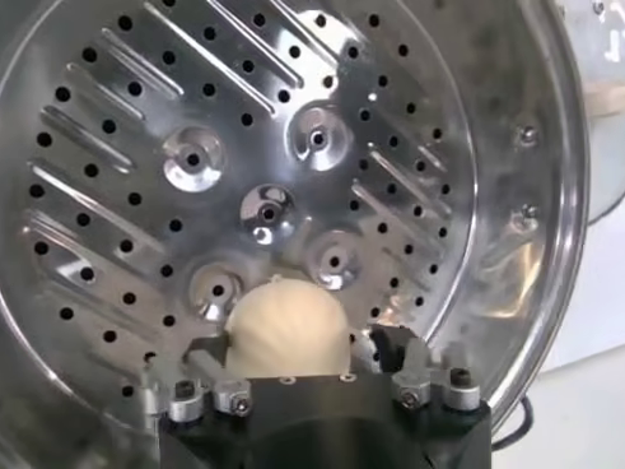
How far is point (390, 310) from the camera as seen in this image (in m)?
0.278

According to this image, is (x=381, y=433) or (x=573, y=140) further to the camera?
(x=573, y=140)

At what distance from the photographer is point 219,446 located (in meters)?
0.126

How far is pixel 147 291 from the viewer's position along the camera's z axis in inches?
8.64

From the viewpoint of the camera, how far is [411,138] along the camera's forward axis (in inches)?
10.40

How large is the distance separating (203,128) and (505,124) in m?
0.171

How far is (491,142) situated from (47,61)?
0.244 metres

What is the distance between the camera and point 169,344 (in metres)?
0.229

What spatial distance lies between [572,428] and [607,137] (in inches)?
12.95

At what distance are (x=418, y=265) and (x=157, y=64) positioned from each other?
196 mm

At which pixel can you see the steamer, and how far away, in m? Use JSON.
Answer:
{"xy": [24, 153], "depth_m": 0.186}

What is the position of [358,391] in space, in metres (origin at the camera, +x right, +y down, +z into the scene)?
(0.016, 0.057, 0.153)

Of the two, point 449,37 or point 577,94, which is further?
point 449,37

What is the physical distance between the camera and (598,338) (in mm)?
574

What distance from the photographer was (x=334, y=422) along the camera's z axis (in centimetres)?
13.6

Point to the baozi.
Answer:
[290, 319]

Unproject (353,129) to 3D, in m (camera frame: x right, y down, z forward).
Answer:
(0.023, -0.061, 0.247)

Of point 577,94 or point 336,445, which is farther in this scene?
point 577,94

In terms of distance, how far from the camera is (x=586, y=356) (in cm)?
57.1
